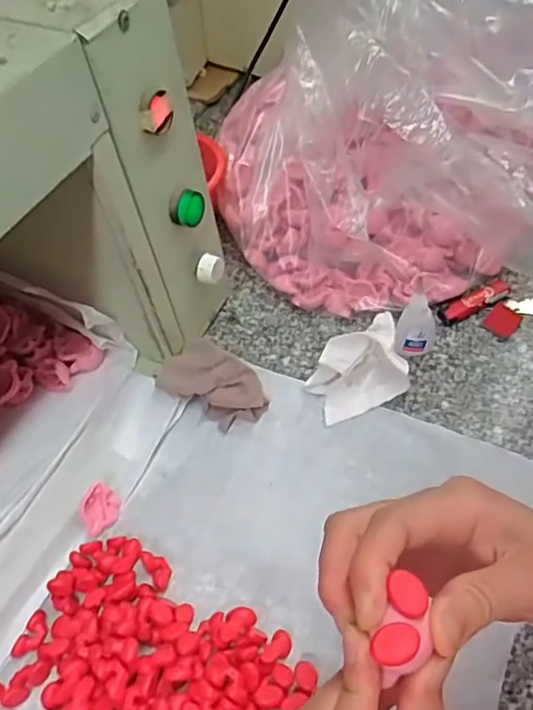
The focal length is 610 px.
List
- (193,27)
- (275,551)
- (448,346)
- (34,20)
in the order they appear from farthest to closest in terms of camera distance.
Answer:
1. (193,27)
2. (448,346)
3. (275,551)
4. (34,20)

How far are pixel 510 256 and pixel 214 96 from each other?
51.6 centimetres

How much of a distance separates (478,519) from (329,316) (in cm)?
35.9

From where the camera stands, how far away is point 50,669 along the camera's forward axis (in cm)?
40.9

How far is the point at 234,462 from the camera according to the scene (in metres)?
0.499

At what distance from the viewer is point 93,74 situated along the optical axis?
367mm

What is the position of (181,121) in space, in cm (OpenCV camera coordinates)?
(-6.0, -17.1, 45.6)

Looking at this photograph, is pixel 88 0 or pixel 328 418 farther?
pixel 328 418

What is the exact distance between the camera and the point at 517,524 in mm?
237

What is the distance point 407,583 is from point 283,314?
39.8 cm

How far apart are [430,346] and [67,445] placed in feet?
1.060

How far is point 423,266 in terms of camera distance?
573mm

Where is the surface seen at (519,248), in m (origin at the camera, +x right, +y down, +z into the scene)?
(0.229, -0.096, 0.528)

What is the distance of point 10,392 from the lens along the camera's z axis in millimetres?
526

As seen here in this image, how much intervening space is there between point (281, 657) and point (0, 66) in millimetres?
382

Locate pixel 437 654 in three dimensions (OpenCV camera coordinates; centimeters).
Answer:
(6.2, 10.9, 21.3)

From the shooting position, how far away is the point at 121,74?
38.5 cm

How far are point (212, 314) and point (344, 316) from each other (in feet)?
0.419

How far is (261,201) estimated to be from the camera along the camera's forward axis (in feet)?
1.885

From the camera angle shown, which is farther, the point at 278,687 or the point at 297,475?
the point at 297,475

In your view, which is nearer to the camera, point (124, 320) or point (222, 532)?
point (222, 532)

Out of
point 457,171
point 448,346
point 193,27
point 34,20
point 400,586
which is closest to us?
point 400,586

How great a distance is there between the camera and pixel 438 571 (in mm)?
275
